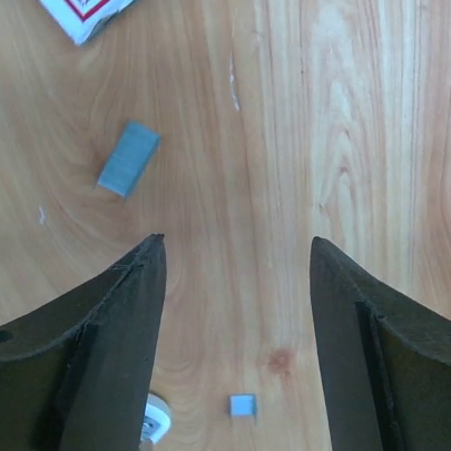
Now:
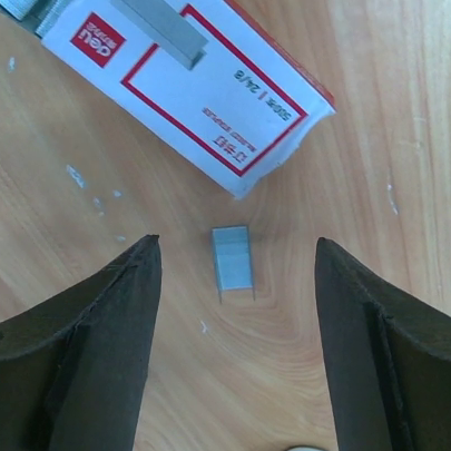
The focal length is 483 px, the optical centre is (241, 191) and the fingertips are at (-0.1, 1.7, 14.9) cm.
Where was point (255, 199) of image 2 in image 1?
[98, 58]
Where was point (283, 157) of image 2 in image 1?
[122, 6]
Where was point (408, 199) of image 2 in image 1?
[249, 96]
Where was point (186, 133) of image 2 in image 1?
out of view
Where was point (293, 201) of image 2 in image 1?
[140, 76]
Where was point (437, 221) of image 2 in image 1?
[276, 125]
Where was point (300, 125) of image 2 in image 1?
out of view
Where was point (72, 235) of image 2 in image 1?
out of view
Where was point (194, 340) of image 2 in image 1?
[29, 228]
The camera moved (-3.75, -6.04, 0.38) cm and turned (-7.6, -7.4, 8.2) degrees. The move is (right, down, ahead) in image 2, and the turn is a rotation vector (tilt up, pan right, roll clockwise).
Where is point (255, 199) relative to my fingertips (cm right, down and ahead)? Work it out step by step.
In image 1: (98, 58)
Lens distortion: small
With the camera's turn undone = (98, 58) rotated by (7.6, 7.4, -8.2) degrees = (137, 10)
Disparity in y = 10 - 199 = -189 px
Pixels from centre = 10 - 191 = -181 px
Depth = (focal length * move down - pixels from centre * move ahead) / disparity = (483 * (-6.04) - (-181) * 0.38) / (-189) = (-2917.32 - (-68.78)) / (-189) = -2848.54 / (-189) = 15.1 cm
Right of the camera = (x - centre x) * depth / focal length = (255 - 241) * 15.1 / 483 = 0.4 cm
Down from the camera = (y - centre y) * depth / focal length = (199 - 191) * 15.1 / 483 = 0.3 cm
From the fingertips = (right, down, depth) - fingertips = (0.4, 0.3, 15.1) - (-0.1, 1.7, 14.9) = (0.5, -1.4, 0.2) cm
Between the fingers? maybe
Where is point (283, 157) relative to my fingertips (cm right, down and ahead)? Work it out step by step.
In image 1: (122, 6)
Lens distortion: small
With the camera's turn undone = (122, 6) rotated by (7.6, 7.4, -8.2) degrees = (151, -50)
Disparity in y = -50 - 157 = -207 px
Pixels from centre = -50 - 191 = -241 px
Depth = (focal length * move down - pixels from centre * move ahead) / disparity = (483 * (-6.04) - (-241) * 0.38) / (-207) = (-2917.32 - (-91.58)) / (-207) = -2825.74 / (-207) = 13.7 cm
Right of the camera = (x - centre x) * depth / focal length = (283 - 241) * 13.7 / 483 = 1.2 cm
Down from the camera = (y - centre y) * depth / focal length = (157 - 191) * 13.7 / 483 = -1.0 cm
From the fingertips = (right, down, depth) - fingertips = (1.2, -1.0, 13.7) - (-0.1, 1.7, 14.9) = (1.3, -2.7, -1.2) cm
Between the fingers? no
